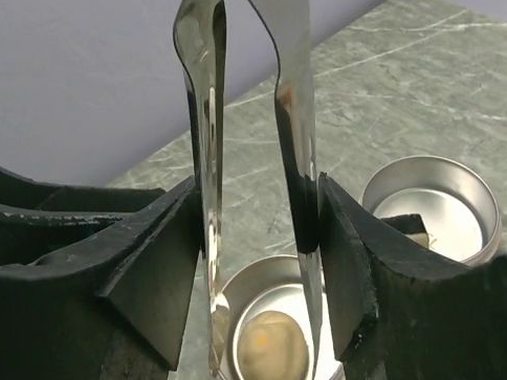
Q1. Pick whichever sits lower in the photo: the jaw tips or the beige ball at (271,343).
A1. In the photo, the beige ball at (271,343) appears lower than the jaw tips.

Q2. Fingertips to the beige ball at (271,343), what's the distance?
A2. It's 20.7 centimeters.

